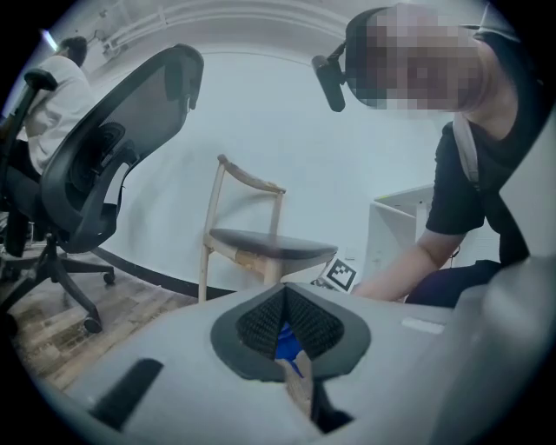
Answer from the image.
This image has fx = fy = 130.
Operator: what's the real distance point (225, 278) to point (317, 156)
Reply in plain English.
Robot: A string stretched from point (225, 278) to point (317, 156) would measure 924 millimeters.
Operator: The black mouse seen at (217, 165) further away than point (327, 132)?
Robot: I don't see a black mouse.
